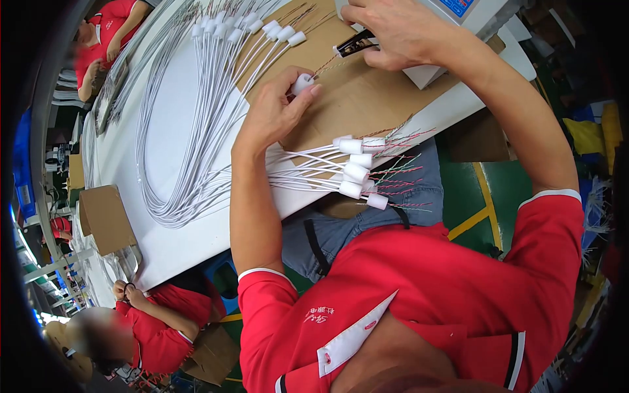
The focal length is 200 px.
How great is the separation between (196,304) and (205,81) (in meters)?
0.903

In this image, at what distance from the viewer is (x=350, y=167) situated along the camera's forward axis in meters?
0.280

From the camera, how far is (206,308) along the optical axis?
74.2 cm

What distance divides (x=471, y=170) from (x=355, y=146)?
1.039 metres

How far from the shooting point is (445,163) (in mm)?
947

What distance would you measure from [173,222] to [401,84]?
0.591 metres

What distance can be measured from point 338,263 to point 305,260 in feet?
0.406

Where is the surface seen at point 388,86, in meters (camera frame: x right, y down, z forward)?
(0.117, -0.183, 0.299)

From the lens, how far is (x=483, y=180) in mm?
926

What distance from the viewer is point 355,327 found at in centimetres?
18.4

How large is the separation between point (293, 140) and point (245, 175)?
119 mm

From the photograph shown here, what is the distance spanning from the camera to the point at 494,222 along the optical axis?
0.925 meters

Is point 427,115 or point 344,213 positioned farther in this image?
point 344,213

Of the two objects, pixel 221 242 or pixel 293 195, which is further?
pixel 221 242

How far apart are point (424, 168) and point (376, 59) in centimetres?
32.7

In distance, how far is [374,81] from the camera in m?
0.303

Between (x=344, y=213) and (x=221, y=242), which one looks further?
(x=344, y=213)

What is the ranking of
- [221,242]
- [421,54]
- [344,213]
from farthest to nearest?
[344,213], [221,242], [421,54]

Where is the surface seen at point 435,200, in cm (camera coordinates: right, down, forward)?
(27.8, 1.9, 43.5)

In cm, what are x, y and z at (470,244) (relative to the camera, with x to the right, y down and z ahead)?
(94.8, 32.9, 98.6)

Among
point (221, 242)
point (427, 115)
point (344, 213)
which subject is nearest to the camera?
point (427, 115)

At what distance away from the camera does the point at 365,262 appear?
1.162 feet

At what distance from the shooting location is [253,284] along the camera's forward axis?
28.6 centimetres
